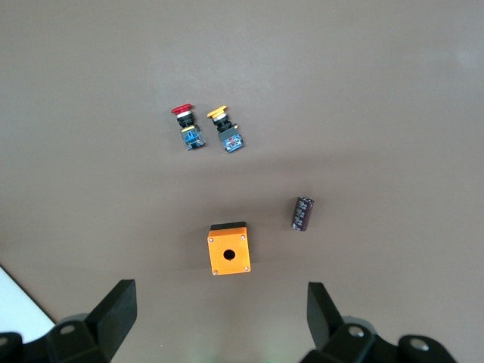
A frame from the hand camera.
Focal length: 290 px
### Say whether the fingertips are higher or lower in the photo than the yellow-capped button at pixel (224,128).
lower

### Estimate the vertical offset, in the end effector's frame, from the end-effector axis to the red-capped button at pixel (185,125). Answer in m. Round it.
up 0.12 m

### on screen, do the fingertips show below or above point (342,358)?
above

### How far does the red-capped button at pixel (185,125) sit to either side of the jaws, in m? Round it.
left 0.09 m

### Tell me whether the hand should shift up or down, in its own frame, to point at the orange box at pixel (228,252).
down

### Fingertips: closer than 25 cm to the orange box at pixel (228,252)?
no

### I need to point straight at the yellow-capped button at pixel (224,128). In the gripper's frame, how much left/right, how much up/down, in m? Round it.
left 0.02 m; up 0.11 m

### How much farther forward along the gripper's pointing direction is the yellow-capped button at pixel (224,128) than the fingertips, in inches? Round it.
15 in

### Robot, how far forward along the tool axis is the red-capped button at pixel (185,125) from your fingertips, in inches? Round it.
15 in

